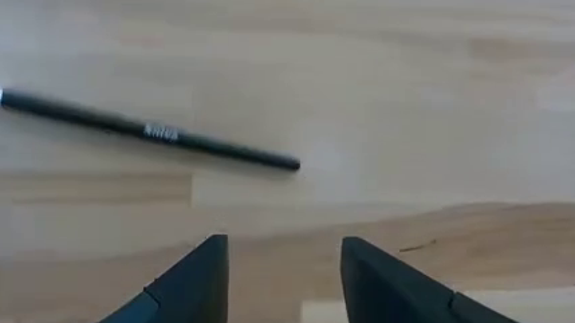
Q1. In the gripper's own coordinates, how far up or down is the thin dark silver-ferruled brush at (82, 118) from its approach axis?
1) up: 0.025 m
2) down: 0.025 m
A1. 1)

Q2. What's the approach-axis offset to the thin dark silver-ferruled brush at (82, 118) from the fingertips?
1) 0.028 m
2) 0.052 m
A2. 2)

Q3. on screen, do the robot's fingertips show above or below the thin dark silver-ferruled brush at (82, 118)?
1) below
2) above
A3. 1)

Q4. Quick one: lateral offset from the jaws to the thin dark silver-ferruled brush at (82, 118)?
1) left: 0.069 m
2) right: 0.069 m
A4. 1)

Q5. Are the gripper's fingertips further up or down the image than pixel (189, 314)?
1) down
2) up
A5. 2)

